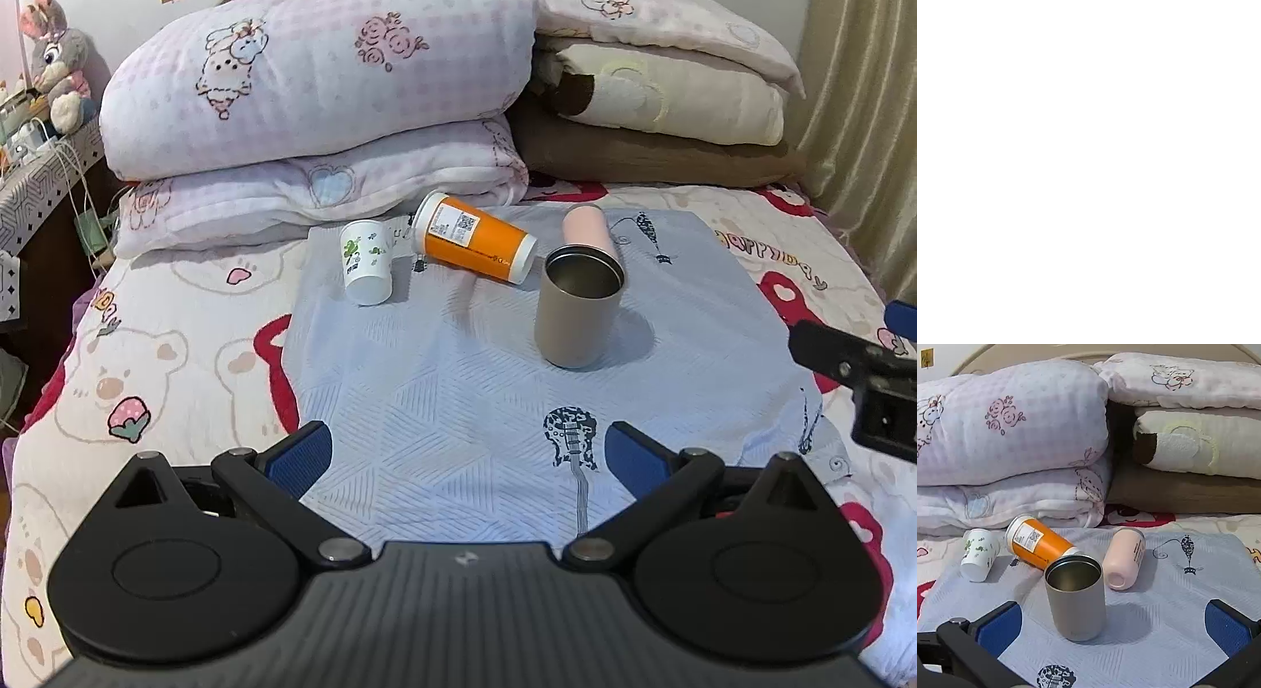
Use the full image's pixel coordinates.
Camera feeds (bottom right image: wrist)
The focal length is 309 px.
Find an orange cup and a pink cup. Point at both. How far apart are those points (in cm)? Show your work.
Orange cup: pixel (1041, 546), depth ≈ 50.8 cm
Pink cup: pixel (1124, 563), depth ≈ 48.0 cm
Difference in the image plane ≈ 13.9 cm
Depth difference = 50.8 − 48.0 = 2.8 cm
Straight-line distance = √(difference in the image plane² + depth difference²) = √(13.9² + 2.8²) = 14.2 cm
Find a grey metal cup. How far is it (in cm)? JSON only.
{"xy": [1077, 599], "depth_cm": 36.2}
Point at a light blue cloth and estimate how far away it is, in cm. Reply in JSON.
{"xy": [1154, 620], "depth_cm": 44.4}
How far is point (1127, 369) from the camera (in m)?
0.635
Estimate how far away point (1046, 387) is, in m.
0.531
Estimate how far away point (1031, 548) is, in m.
0.513
